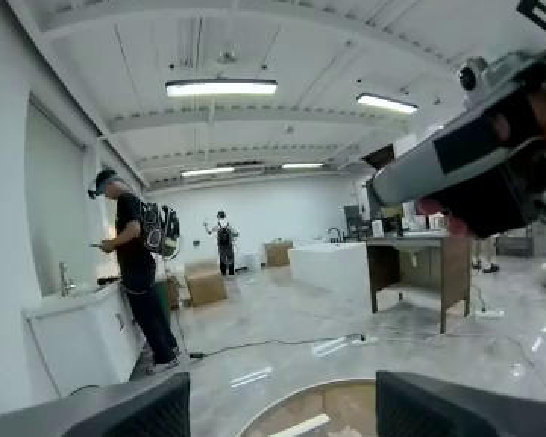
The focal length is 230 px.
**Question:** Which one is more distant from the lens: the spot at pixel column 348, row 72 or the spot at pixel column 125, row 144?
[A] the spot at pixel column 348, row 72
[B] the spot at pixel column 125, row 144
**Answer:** B

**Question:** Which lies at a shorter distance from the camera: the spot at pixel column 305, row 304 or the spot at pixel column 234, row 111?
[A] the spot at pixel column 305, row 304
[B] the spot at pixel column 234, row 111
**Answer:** A

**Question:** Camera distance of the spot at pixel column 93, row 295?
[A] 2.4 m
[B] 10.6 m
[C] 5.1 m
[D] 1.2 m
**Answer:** D

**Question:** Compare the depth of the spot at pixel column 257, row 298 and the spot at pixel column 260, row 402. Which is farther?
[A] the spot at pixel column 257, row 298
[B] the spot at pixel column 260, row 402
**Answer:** A

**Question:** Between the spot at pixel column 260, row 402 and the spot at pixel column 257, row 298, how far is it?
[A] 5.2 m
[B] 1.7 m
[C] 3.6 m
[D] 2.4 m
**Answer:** D

